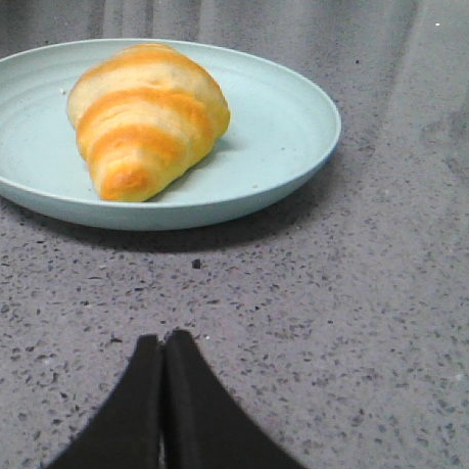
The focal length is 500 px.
Looking at the image, how far left or right of the fingertips is the pale green plate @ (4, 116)?
Answer: It's 9 centimetres left.
fingertips to the bread under 20 centimetres? (yes/no)
Answer: yes
how far ahead of the gripper tips is the pale green plate along its axis
Answer: 19 centimetres in the pointing direction.
